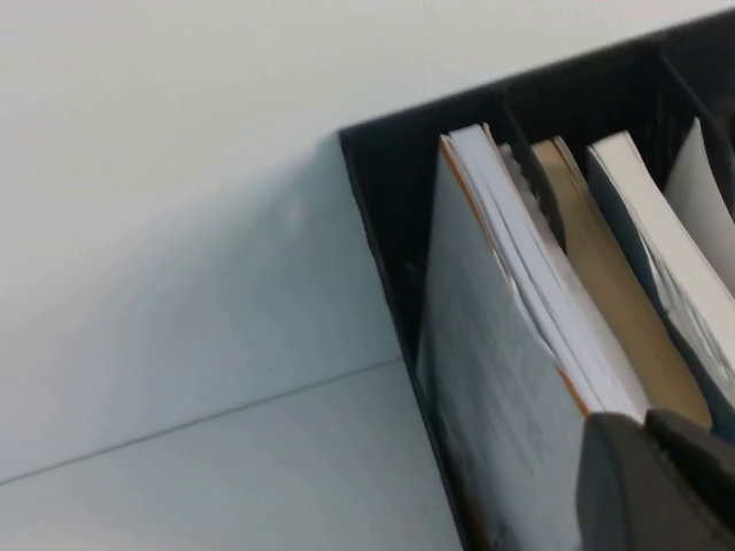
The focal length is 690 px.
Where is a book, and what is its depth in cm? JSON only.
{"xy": [595, 255], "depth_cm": 31.7}
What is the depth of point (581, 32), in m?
0.336
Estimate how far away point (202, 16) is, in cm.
28.1
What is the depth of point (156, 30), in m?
0.282
